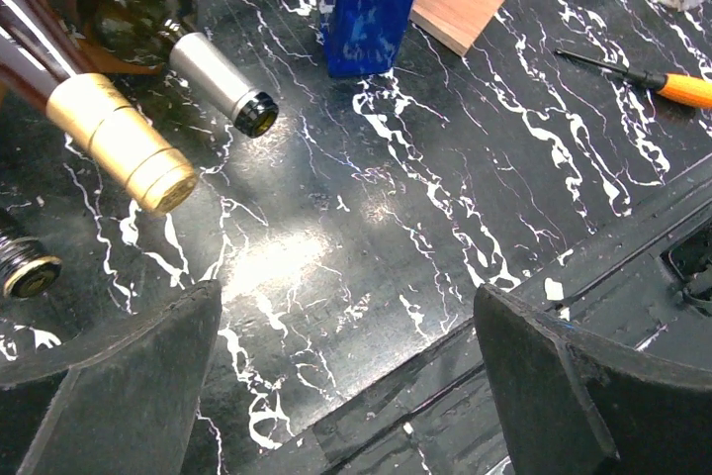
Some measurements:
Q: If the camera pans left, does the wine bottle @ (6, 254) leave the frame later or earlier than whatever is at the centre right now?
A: later
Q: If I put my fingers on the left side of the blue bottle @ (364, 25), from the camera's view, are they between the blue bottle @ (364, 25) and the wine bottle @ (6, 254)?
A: yes
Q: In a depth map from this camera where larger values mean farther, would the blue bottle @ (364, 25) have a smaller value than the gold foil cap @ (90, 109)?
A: no
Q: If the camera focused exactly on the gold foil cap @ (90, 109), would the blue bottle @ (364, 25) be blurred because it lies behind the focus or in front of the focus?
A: behind the focus
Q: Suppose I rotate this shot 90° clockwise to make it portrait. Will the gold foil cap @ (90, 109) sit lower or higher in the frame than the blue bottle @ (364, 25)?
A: higher
